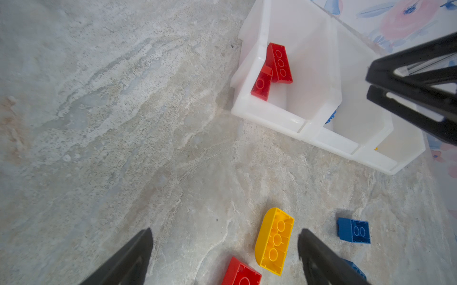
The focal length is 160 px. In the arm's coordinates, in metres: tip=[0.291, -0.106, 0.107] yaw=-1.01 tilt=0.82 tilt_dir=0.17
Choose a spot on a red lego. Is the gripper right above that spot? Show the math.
Red lego: pixel (240, 274)
Going straight down, the gripper lands at: (189, 218)
Error right in the image ≈ 0.052 m
Error up in the image ≈ -0.054 m
Image right, in the arm's axes = (cos(yaw), sin(yaw)) = (cos(-1.01), sin(-1.01)) = (0.532, -0.847)
Image up, in the arm's axes = (-sin(yaw), cos(yaw)) = (0.847, 0.532)
Move = error right · image right + error up · image up = 0.052 · (0.532, -0.847) + (-0.054) · (0.847, 0.532) = (-0.018, -0.073) m
Goal = tip + move = (0.291, -0.106) + (-0.018, -0.073) = (0.273, -0.179) m
Distance to move = √((-0.018)² + (-0.073)²) = 0.075 m
Lined up (within 0.02 m)? 0.075 ≥ 0.02, so no
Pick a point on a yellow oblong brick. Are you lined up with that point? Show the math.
Yellow oblong brick: pixel (273, 239)
Going straight down, the gripper lands at: (189, 218)
Error right in the image ≈ 0.104 m
Error up in the image ≈ -0.028 m
Image right, in the arm's axes = (cos(yaw), sin(yaw)) = (cos(-1.01), sin(-1.01)) = (0.532, -0.847)
Image up, in the arm's axes = (-sin(yaw), cos(yaw)) = (0.847, 0.532)
Move = error right · image right + error up · image up = 0.104 · (0.532, -0.847) + (-0.028) · (0.847, 0.532) = (0.032, -0.103) m
Goal = tip + move = (0.291, -0.106) + (0.032, -0.103) = (0.323, -0.209) m
Distance to move = √(0.032² + (-0.103)²) = 0.108 m
Lined up (within 0.02 m)? 0.108 ≥ 0.02, so no
